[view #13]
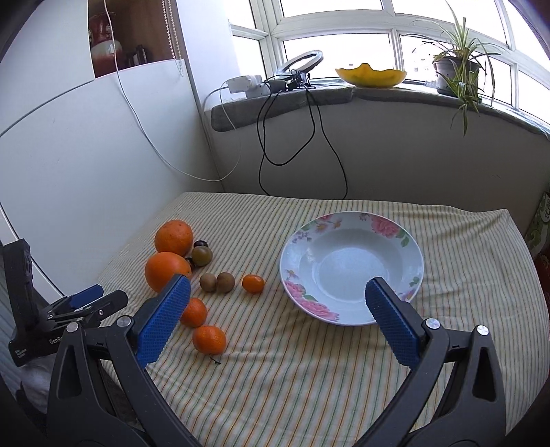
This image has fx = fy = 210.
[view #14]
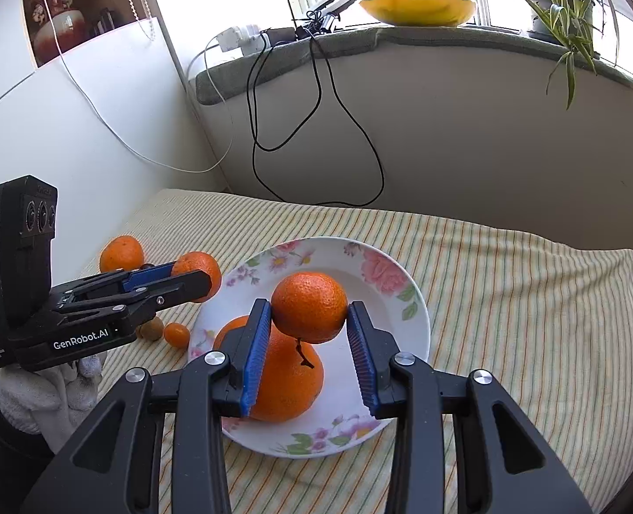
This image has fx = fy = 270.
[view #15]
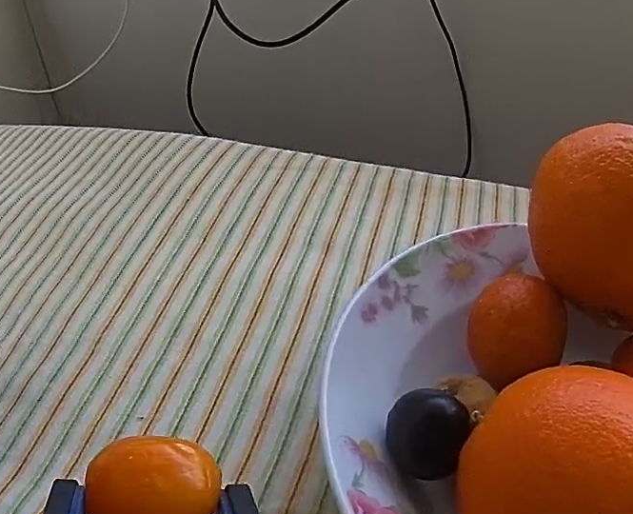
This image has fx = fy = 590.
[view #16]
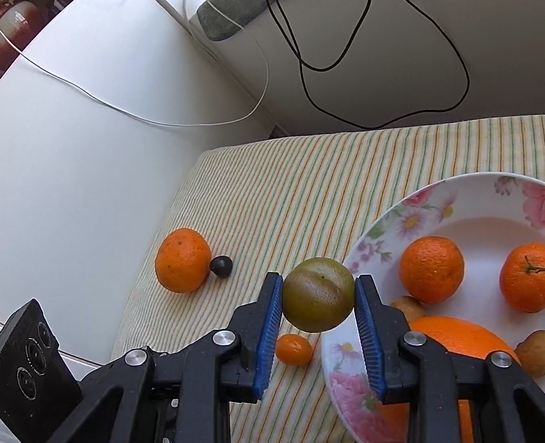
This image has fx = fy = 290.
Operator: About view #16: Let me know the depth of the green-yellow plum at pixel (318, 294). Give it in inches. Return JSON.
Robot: {"estimate_in": 4.4}
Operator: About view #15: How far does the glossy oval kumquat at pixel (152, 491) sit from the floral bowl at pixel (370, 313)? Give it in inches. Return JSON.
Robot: {"estimate_in": 4.3}
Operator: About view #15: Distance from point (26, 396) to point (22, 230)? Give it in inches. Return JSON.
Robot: {"estimate_in": 4.6}
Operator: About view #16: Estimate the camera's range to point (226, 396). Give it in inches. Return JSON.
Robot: {"estimate_in": 2.6}
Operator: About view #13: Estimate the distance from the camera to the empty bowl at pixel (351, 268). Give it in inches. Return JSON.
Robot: {"estimate_in": 10.1}
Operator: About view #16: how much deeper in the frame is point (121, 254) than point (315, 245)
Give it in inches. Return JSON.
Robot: {"estimate_in": 7.9}
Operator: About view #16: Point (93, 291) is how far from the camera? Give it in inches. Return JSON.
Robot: {"estimate_in": 16.4}
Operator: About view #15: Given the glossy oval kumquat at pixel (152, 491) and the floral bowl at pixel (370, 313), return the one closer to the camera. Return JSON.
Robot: {"estimate": "glossy oval kumquat"}
